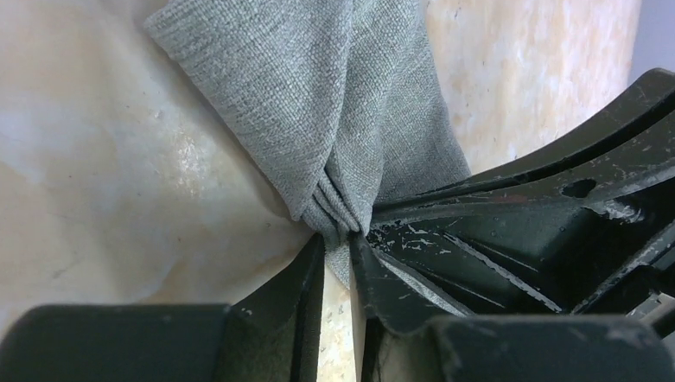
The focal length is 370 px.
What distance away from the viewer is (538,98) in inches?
11.63

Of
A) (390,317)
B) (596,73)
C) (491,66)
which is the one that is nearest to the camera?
(390,317)

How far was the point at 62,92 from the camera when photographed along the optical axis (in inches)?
3.40

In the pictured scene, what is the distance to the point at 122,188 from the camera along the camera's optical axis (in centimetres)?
9.9

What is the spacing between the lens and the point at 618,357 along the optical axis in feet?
0.101

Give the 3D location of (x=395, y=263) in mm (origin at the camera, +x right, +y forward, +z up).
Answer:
(22, 145, -28)

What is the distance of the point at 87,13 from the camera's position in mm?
87

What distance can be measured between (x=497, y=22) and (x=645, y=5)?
458 mm

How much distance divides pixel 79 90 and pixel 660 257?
6.45 inches

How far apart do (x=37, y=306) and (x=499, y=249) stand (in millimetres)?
143

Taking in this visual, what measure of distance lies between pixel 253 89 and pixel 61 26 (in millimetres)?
46

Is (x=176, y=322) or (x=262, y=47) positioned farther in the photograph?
(x=262, y=47)

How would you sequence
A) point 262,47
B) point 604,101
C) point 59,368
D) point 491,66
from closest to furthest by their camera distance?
point 59,368 → point 262,47 → point 491,66 → point 604,101

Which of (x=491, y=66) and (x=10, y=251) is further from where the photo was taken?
(x=491, y=66)

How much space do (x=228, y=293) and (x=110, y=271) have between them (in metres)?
0.039

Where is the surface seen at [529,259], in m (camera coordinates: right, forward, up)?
(0.071, 0.138, -0.025)

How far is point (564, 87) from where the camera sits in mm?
335

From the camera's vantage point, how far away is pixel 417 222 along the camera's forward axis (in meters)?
0.142

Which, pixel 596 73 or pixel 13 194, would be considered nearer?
pixel 13 194

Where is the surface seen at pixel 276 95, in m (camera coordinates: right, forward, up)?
(-0.018, 0.111, 0.028)

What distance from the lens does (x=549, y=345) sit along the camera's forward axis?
0.103ft

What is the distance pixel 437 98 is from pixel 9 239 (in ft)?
0.532

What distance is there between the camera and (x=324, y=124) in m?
0.119
